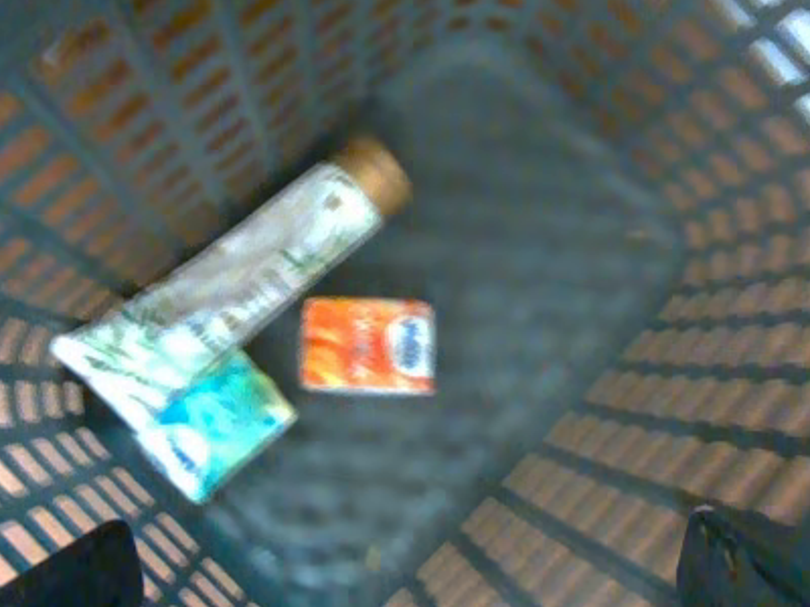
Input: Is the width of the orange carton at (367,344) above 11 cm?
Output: Nope.
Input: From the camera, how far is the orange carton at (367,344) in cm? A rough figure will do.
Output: Maybe 40 cm.
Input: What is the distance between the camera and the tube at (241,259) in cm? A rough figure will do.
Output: 37 cm from the camera.
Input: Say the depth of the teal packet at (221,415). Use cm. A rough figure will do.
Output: It's about 36 cm away.
